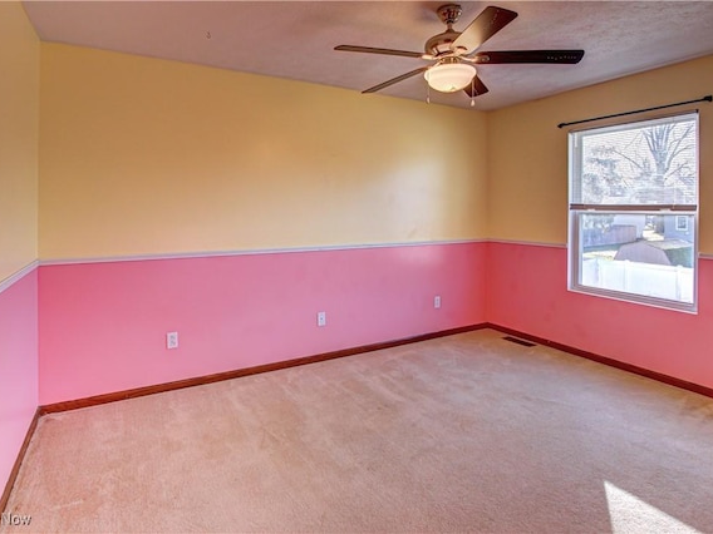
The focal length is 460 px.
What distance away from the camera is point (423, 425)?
2.75m

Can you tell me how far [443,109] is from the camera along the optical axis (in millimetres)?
4508

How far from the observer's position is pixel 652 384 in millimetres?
3355

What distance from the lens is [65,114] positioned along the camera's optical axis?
288 cm

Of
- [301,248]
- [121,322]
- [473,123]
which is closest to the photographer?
[121,322]

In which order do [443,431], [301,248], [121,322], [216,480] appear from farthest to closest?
[301,248], [121,322], [443,431], [216,480]

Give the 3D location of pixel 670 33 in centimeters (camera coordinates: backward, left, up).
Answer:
(-267, -184, 137)

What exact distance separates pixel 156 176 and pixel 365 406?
2125 mm

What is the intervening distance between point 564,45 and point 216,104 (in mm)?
2374

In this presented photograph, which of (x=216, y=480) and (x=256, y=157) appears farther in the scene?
(x=256, y=157)

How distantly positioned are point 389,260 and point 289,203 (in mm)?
1131

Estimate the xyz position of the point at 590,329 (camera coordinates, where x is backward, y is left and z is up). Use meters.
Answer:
(-3.95, -2.03, -0.54)

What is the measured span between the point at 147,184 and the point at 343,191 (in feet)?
5.11

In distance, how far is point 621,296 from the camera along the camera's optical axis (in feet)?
12.3

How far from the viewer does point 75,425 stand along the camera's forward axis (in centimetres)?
279

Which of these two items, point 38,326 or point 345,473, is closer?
point 345,473

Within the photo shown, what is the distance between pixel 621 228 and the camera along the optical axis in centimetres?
372

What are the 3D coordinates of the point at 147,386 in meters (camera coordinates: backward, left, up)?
(-3.27, 1.48, -0.85)

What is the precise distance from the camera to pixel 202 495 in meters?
2.10

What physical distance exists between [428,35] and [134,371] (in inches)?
115

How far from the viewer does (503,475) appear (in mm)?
2226

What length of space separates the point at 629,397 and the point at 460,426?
1.31 metres

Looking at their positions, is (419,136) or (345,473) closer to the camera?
(345,473)
